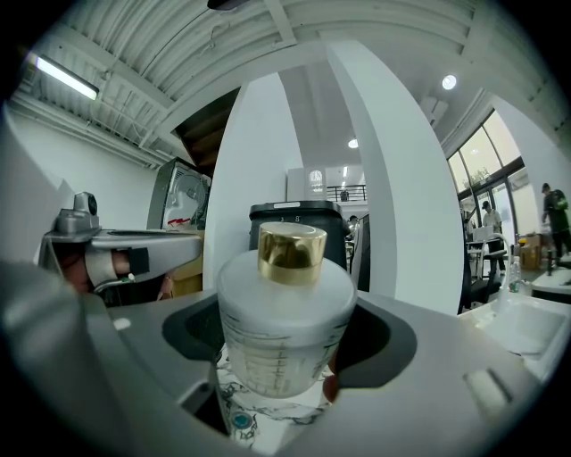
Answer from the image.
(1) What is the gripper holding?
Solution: A whitish container with a gold cap
(2) the depth at point (259, 145)? Answer in inches. A rough figure will do. Leave out the unit.
Solution: 46
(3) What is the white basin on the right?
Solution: A sink
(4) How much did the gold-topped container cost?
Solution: Can't tell from the photo
(5) Find the depth of the frosted white bottle at (284, 326). Answer in inches. A rough figure will do. Leave out the unit.
Solution: 2
(6) How far apart are point (300, 253) and point (351, 169) in real space, point to point? Answer in inches. A rough figure will do. Leave out the unit.
Solution: 249
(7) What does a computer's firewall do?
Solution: Filters network traffic
(8) Guess how far the gold cap at (292, 252) is from the lens. Answer in inches. A rough figure will do. Leave out the unit.
Solution: 3
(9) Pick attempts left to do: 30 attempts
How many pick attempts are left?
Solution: There are 30 pick attempts left.
